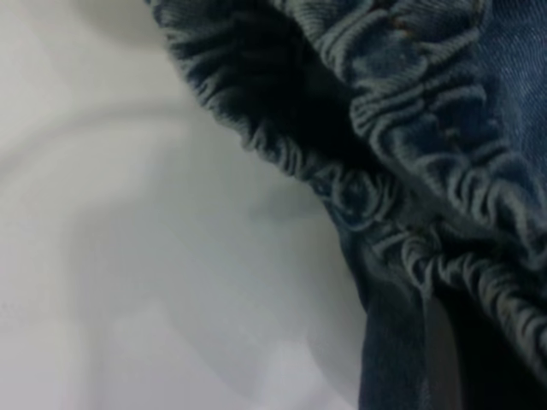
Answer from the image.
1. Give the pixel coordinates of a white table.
128,256
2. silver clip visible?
Nope.
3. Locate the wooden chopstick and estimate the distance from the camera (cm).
No wooden chopstick in this image.
